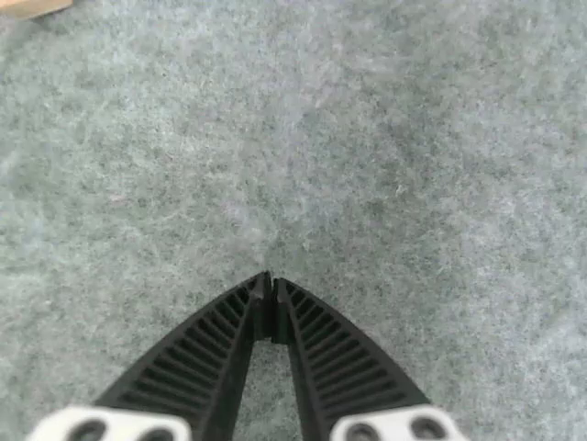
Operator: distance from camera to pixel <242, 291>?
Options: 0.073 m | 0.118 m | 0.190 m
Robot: 0.118 m
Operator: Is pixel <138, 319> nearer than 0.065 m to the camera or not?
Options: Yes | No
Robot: No
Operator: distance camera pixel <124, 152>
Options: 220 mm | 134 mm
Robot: 134 mm
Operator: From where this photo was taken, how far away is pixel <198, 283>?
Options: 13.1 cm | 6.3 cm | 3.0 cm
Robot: 13.1 cm
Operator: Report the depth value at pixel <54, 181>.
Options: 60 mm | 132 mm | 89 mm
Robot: 132 mm
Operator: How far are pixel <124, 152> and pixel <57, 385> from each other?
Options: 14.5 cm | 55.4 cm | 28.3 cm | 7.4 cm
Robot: 7.4 cm
